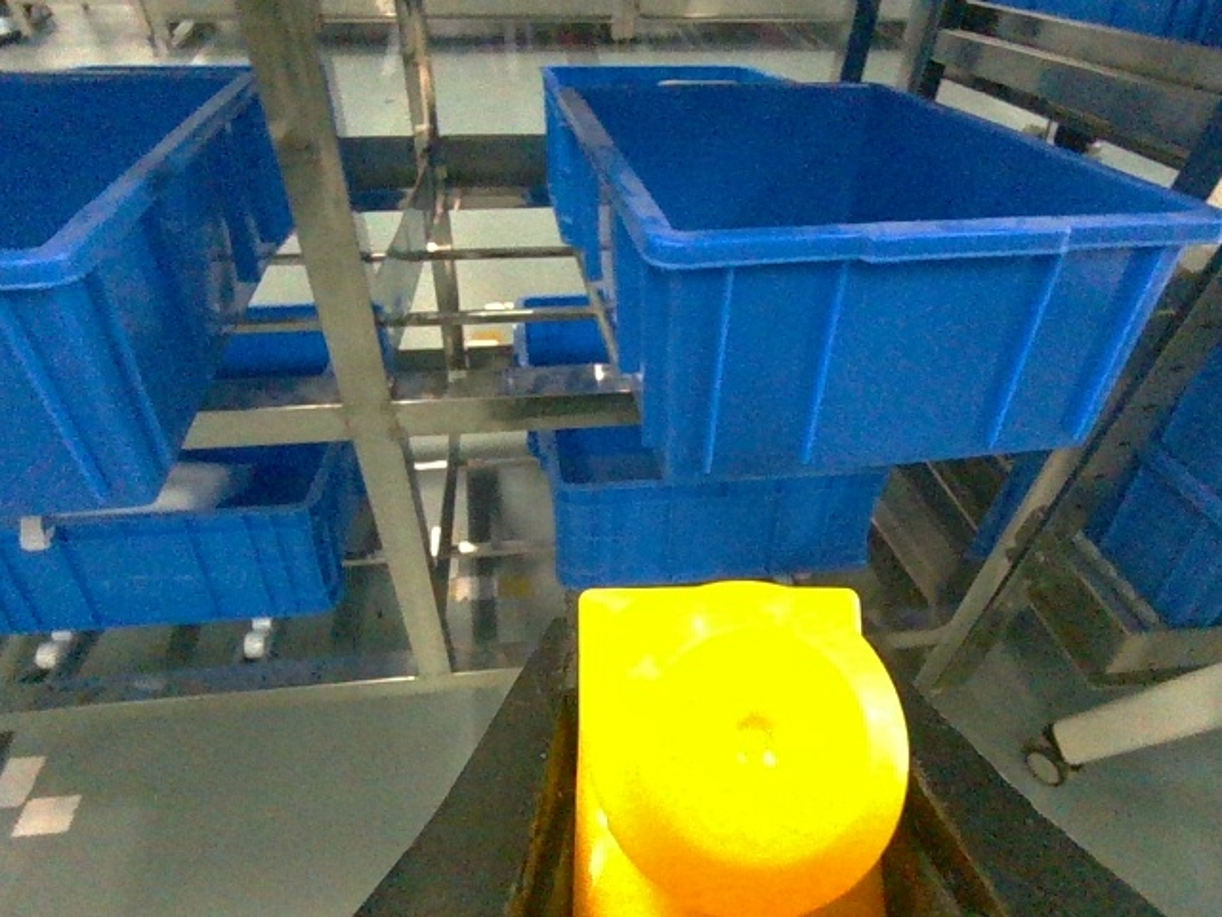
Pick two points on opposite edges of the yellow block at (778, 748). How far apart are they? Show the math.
True size ~ 2.9 cm
Opposite edges: (579, 748), (907, 748)
Size in the image = 907 - 579 = 328 px
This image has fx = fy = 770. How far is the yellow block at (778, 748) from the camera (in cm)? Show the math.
Distance = focal length * true size / size in the image = 770 * 2.9 / 328 = 6.8 cm
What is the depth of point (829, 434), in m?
0.50
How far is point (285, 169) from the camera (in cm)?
47.5
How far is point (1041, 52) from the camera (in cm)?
96.0
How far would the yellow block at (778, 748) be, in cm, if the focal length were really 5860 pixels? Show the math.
Distance = focal length * true size / size in the image = 5860 * 2.9 / 328 = 51.8 cm
